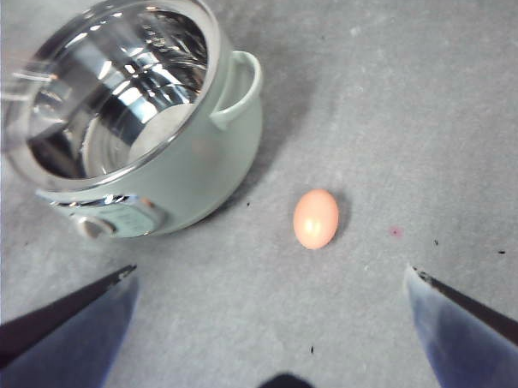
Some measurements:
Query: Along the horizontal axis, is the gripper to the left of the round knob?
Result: no
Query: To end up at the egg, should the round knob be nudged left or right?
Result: right
